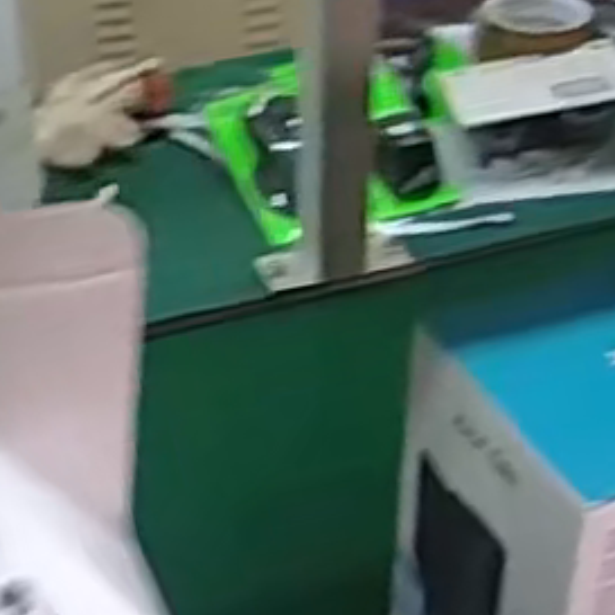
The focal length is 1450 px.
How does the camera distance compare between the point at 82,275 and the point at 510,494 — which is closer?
the point at 82,275

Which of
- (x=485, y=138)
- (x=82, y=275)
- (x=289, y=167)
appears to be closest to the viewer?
(x=82, y=275)

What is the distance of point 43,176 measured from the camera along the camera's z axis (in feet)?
3.548

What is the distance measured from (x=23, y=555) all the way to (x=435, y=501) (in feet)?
0.836

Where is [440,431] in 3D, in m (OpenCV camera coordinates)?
(0.051, 0.047, 0.551)

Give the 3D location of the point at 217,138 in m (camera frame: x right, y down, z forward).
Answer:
(-0.067, -0.126, 1.104)

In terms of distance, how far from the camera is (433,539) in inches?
23.06

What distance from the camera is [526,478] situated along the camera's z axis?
0.507m

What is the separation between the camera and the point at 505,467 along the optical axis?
515mm

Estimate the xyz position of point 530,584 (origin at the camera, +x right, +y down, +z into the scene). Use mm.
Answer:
(81, 101, 520)

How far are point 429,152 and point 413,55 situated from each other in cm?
20.9

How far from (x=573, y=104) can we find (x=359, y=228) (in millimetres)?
235

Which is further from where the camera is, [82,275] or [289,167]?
[289,167]

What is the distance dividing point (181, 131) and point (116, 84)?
0.061m

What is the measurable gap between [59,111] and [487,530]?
70.3cm

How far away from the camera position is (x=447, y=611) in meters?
0.601

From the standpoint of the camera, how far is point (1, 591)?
1.112ft

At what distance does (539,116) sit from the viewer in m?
1.095

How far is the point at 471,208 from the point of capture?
1.045 m

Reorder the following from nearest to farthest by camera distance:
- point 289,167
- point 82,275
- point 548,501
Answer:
point 82,275, point 548,501, point 289,167

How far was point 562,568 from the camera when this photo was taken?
0.501 meters

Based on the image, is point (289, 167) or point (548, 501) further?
point (289, 167)

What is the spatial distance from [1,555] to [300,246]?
64.0 centimetres
